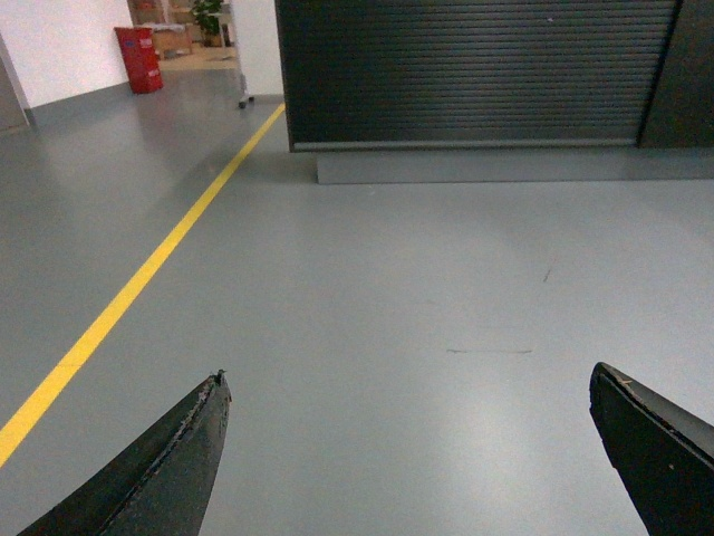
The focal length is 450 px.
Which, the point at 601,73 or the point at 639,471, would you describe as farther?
the point at 601,73

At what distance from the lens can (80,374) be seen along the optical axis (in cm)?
95.5

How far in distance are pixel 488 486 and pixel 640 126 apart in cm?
156.4

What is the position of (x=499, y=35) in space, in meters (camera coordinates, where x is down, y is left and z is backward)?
(-0.826, -0.448, -1.521)

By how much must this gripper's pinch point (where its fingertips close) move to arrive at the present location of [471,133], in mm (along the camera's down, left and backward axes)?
(-563, -380, -1584)

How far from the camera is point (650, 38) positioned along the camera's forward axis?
1.531 metres

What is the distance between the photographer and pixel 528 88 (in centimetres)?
160.9

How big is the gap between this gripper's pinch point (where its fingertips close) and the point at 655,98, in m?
1.964

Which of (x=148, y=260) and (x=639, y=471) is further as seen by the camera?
(x=148, y=260)

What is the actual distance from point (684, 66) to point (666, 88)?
3.20 inches

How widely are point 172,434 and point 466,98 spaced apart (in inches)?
68.18

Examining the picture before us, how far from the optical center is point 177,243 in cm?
146.1

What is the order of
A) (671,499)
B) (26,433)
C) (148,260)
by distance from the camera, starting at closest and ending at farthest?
1. (671,499)
2. (26,433)
3. (148,260)

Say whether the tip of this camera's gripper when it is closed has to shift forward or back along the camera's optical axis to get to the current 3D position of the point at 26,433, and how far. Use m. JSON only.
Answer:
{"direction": "forward", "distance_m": 0.725}

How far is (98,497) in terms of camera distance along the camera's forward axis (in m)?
0.066

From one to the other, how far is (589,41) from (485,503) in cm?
154.8

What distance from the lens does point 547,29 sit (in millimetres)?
1513

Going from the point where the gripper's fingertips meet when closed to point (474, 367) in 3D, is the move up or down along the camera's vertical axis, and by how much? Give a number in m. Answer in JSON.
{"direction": "down", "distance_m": 0.169}

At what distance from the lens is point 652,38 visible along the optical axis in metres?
1.531

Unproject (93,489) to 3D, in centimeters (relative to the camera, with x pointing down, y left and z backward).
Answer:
(3.3, 4.2, -6.8)

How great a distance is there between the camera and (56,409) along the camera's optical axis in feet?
2.865

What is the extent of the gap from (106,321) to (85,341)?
0.259 feet

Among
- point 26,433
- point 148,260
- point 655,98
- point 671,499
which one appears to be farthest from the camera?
point 655,98

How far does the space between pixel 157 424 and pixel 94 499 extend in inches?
0.71

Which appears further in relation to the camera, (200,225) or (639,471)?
(200,225)

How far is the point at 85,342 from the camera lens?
1048 mm

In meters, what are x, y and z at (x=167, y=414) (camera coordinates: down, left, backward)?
(0.026, 0.038, -0.085)
